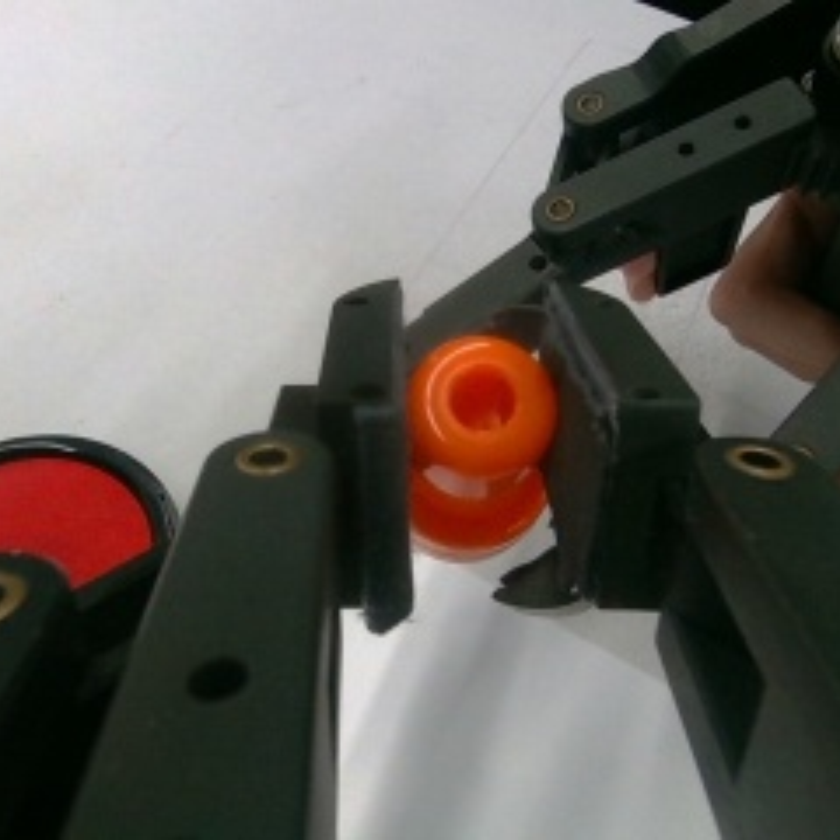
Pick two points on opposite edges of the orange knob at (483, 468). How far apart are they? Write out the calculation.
Actual span ≈ 3.0 cm
Opposite edges: (483, 337), (483, 554)
Span in the image = 554 - 337 = 217 px
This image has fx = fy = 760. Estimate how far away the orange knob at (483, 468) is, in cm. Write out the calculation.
Depth = focal length · actual span / span in the image = 760 · 3.0 / 217 = 10.5 cm
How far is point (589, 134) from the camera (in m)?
0.139
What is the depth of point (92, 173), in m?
0.262
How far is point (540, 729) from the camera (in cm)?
18.0
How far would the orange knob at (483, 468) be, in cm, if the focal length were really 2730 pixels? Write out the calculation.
Depth = focal length · actual span / span in the image = 2730 · 3.0 / 217 = 37.7 cm
